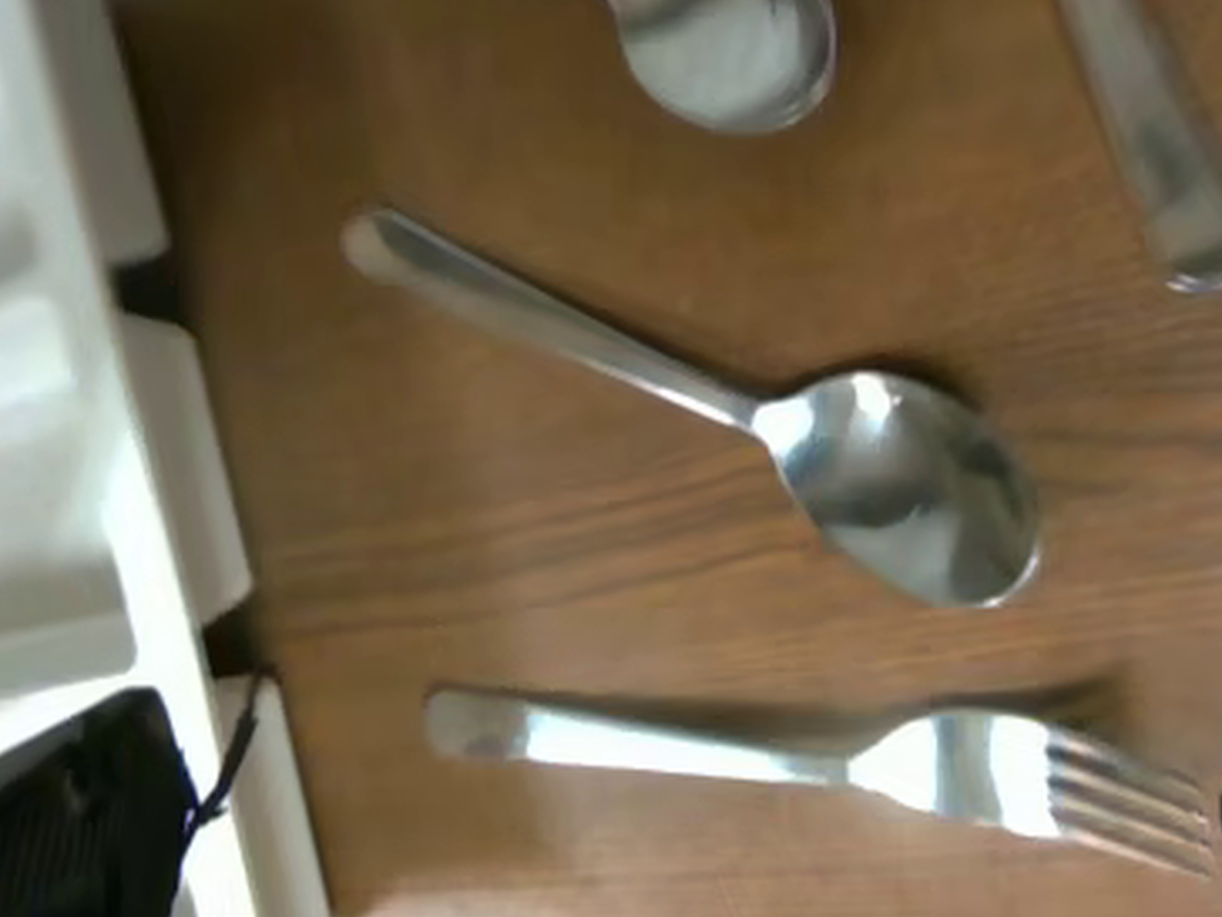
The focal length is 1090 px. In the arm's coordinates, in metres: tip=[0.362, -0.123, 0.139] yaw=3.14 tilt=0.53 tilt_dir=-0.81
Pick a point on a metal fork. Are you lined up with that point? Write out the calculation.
Metal fork: pixel (978, 767)
Going straight down, the gripper lands at: (970, 478)
Offset right in the image ≈ 0.003 m
Offset up in the image ≈ -0.062 m
Image right, in the arm's axes = (cos(yaw), sin(yaw)) = (cos(3.14), sin(3.14)) = (-1.000, 0.002)
Image up, in the arm's axes = (-sin(yaw), cos(yaw)) = (-0.002, -1.000)
Move = offset right · image right + offset up · image up = 0.003 · (-1.000, 0.002) + (-0.062) · (-0.002, -1.000) = (-0.003, 0.062) m
Goal = tip + move = (0.362, -0.123) + (-0.003, 0.062) = (0.359, -0.061) m
Length of the move = √((-0.003)² + 0.062²) = 0.062 m
Lined up (within 0.02 m)? 0.062 ≥ 0.02, so no
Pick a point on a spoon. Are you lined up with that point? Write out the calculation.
Spoon: pixel (911, 488)
Going straight down, the gripper lands at: (970, 478)
Offset right in the image ≈ -0.013 m
Offset up in the image ≈ -0.003 m
Image right, in the arm's axes = (cos(yaw), sin(yaw)) = (cos(3.14), sin(3.14)) = (-1.000, 0.002)
Image up, in the arm's axes = (-sin(yaw), cos(yaw)) = (-0.002, -1.000)
Move = offset right · image right + offset up · image up = -0.013 · (-1.000, 0.002) + (-0.003) · (-0.002, -1.000) = (0.013, 0.003) m
Goal = tip + move = (0.362, -0.123) + (0.013, 0.003) = (0.375, -0.120) m
Length of the move = √(0.013² + 0.003²) = 0.013 m
Lined up (within 0.02 m)? 0.013 < 0.02, so yes
